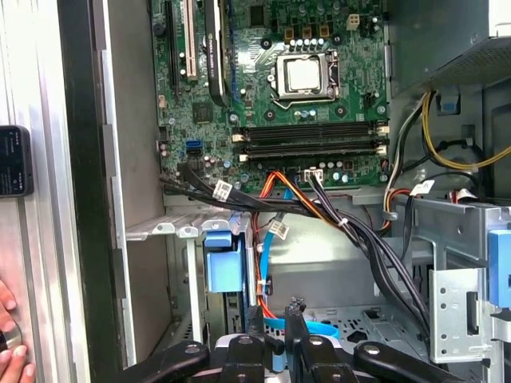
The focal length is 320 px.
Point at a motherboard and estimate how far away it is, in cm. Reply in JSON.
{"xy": [270, 85], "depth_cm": 33.4}
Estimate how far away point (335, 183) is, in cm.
33.9
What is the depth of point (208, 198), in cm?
28.3
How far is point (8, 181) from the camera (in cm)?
34.9
